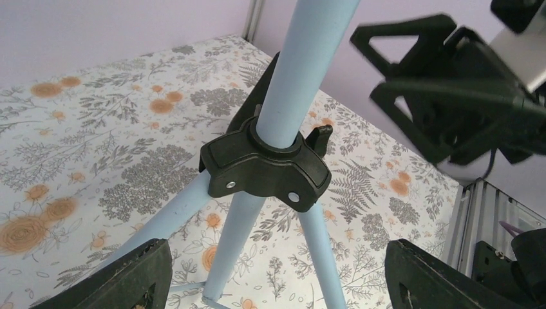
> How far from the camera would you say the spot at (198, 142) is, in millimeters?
Maybe 481 mm.
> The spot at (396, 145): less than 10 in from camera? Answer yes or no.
no
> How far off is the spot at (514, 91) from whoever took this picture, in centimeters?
Roughly 16.2 cm.
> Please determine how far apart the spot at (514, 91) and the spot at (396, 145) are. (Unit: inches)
About 20.4 in.
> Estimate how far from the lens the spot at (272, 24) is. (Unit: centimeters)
I'd say 79.4 cm.
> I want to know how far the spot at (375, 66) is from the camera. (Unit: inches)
9.3 in.
